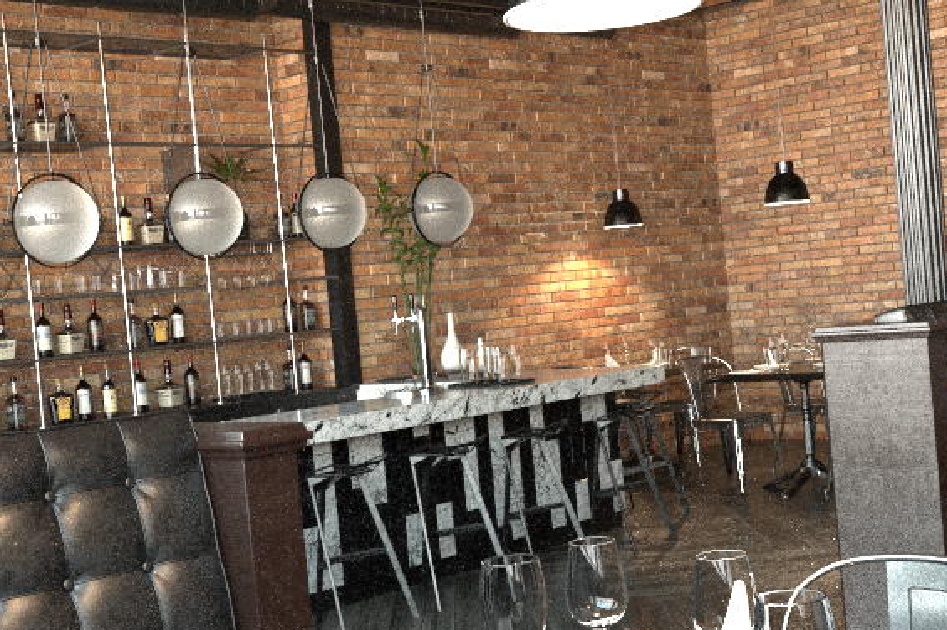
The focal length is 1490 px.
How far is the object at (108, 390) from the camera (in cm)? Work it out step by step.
Opposite edges: (107, 369), (111, 417)
True size: about 26.7 cm
Size in the image = sqrt((111 - 107)^2 + (417 - 369)^2) = 48 px
Distance from the camera = focal length * true size / size in the image = 1490 * 26.7 / 48 = 828.8 cm
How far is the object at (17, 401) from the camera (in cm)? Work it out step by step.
Opposite edges: (14, 378), (18, 430)
True size: about 28.0 cm
Size in the image = sqrt((18 - 14)^2 + (430 - 378)^2) = 52 px
Distance from the camera = focal length * true size / size in the image = 1490 * 28.0 / 52 = 802.3 cm
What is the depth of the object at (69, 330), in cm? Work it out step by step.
Opposite edges: (68, 303), (68, 355)
True size: about 28.4 cm
Size in the image = 355 - 303 = 52 px
Distance from the camera = focal length * true size / size in the image = 1490 * 28.4 / 52 = 813.8 cm
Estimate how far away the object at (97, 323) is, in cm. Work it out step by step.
Opposite edges: (93, 300), (96, 352)
True size: about 28.7 cm
Size in the image = sqrt((96 - 93)^2 + (352 - 300)^2) = 52 px
Distance from the camera = focal length * true size / size in the image = 1490 * 28.7 / 52 = 822.4 cm
